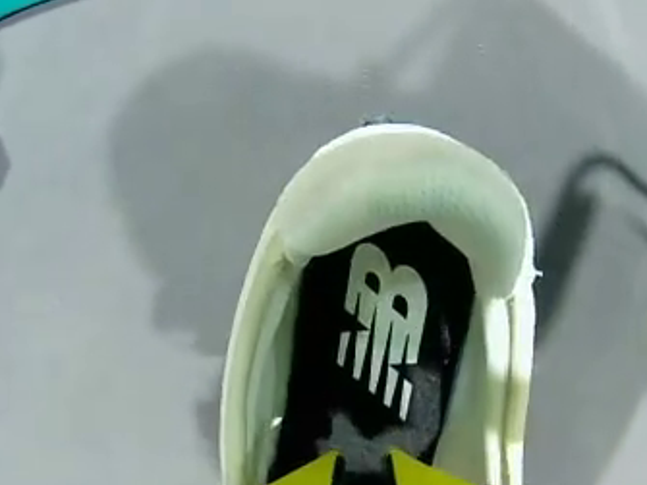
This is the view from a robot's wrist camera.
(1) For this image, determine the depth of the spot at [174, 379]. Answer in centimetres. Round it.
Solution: 18 centimetres
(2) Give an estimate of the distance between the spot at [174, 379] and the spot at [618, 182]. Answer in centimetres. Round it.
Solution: 25 centimetres
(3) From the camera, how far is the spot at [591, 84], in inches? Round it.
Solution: 7 inches
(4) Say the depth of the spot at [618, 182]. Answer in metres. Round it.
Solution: 0.18 metres
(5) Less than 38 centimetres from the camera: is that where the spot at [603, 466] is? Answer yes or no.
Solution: Yes
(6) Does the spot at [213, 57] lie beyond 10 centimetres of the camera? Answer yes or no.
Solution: Yes
